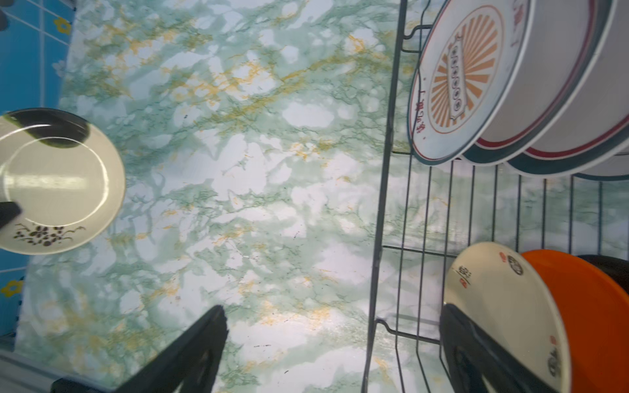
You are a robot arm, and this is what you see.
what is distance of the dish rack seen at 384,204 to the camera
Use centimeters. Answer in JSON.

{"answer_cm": 31.7}

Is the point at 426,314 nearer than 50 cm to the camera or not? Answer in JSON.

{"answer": true}

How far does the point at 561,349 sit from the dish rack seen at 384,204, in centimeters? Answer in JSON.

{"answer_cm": 20.3}

